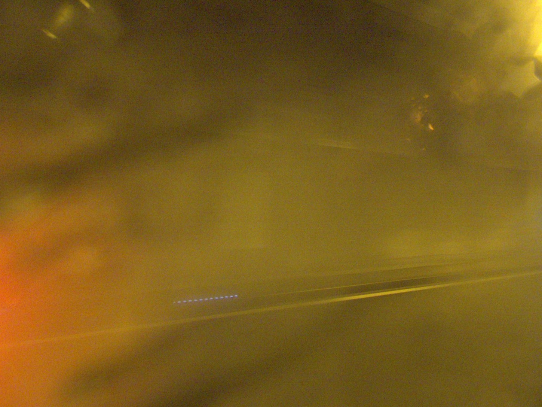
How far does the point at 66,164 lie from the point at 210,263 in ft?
8.61

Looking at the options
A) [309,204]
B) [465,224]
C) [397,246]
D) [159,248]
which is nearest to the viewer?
[159,248]

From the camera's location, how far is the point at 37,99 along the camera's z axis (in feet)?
17.8

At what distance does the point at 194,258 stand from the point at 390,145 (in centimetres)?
499

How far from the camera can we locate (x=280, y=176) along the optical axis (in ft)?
23.5

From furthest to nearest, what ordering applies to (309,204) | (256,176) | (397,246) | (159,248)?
(397,246) > (309,204) > (256,176) > (159,248)

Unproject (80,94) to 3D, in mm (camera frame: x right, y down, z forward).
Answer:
(-2772, -1530, 5648)

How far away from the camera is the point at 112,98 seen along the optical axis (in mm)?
5825

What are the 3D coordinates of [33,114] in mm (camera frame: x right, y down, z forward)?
(-3284, -1197, 5403)

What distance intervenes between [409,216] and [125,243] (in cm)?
620

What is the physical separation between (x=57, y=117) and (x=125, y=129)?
2.89ft

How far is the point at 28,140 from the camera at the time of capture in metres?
5.41

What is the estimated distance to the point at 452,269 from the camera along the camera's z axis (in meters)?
8.91

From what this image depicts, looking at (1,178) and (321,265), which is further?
(321,265)

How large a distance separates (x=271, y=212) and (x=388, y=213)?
3026mm

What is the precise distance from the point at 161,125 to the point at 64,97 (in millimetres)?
1351

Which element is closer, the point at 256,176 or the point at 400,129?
the point at 256,176

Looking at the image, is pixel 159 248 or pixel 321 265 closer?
pixel 159 248

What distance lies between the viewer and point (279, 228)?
23.1 ft

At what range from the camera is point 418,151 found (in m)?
8.81

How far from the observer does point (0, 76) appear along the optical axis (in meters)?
5.21

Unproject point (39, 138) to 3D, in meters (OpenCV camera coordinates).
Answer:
(-3.24, -0.88, 5.47)

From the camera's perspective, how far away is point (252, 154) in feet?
22.6
